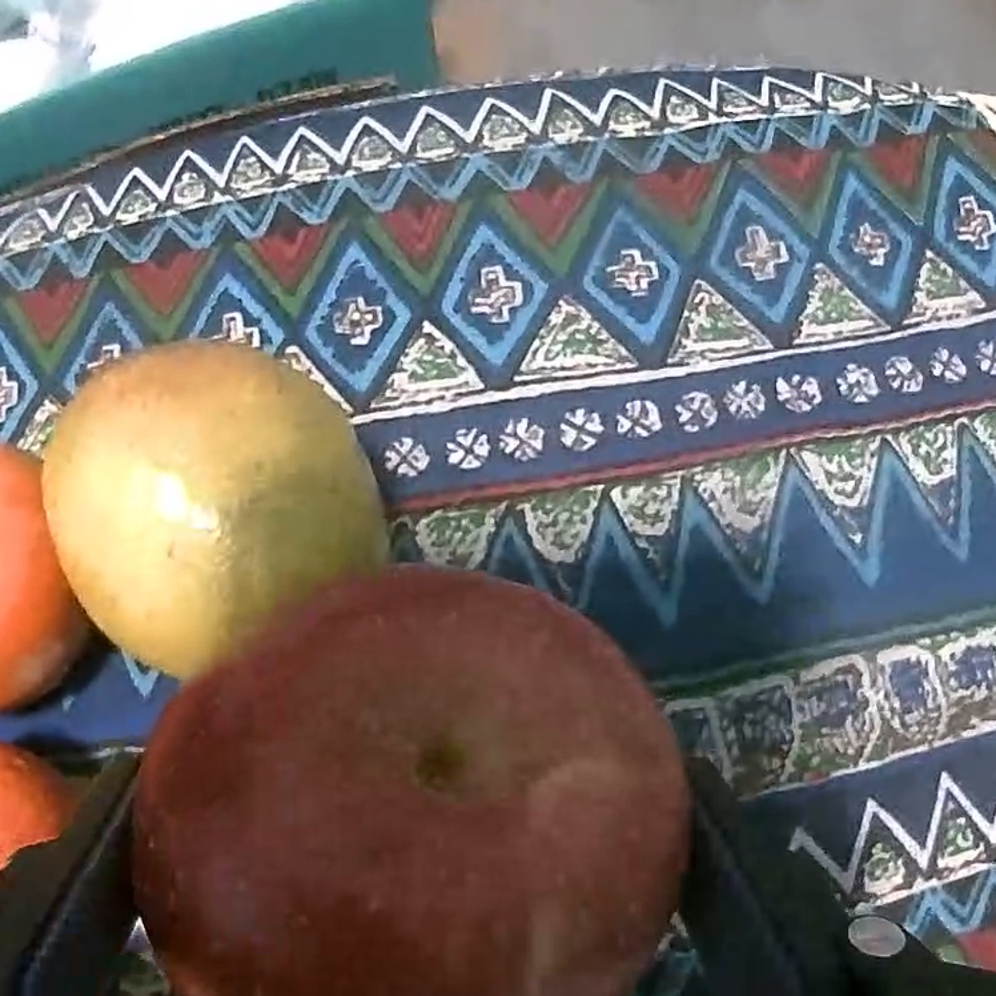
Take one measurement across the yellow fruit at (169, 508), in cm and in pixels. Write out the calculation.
Actual size: about 5.9 cm
Edges: (64, 569), (341, 410)
Apparent size = sqrt((341 - 64)^2 + (569 - 410)^2) = 319 px
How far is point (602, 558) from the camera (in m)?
0.18
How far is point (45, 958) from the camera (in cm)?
7.0
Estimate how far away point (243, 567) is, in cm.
13.3
